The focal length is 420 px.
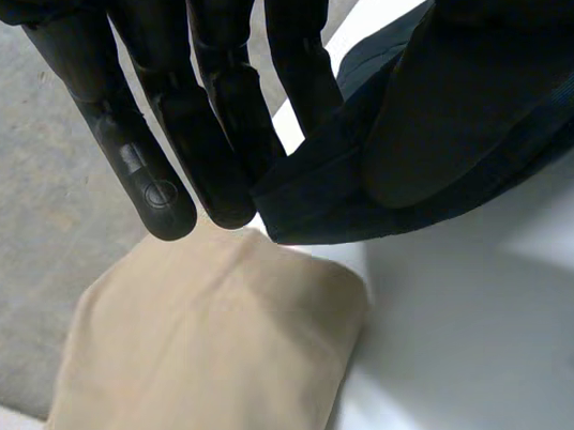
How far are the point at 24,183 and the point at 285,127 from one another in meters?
0.334

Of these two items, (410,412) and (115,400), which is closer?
(410,412)

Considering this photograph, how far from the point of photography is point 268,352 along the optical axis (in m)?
0.175

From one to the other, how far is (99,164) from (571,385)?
54.5 cm

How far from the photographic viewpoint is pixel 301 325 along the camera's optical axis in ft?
0.586

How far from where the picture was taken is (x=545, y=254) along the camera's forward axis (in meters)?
0.163

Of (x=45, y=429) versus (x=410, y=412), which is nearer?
(x=410, y=412)

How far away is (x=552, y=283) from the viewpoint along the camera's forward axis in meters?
0.154

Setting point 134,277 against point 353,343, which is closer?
point 353,343

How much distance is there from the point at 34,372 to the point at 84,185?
0.885 ft

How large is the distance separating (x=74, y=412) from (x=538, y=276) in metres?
0.231

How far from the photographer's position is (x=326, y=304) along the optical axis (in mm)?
183

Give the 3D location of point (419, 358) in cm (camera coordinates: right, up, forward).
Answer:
(5.5, -6.0, 17.5)

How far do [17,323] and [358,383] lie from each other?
0.531 metres

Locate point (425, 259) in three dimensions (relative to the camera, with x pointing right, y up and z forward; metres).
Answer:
(0.068, -0.022, 0.208)

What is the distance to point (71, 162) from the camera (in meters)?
0.532

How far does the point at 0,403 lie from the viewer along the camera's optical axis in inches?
21.40

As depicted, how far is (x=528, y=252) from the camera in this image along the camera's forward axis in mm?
168

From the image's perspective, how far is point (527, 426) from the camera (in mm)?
131

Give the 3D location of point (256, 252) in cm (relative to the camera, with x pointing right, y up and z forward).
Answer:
(-1.6, -1.9, 21.3)

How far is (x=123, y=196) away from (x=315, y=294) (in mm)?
446

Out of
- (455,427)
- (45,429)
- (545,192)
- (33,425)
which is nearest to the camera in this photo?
(455,427)

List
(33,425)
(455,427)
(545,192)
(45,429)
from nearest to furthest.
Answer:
(455,427) < (545,192) < (45,429) < (33,425)
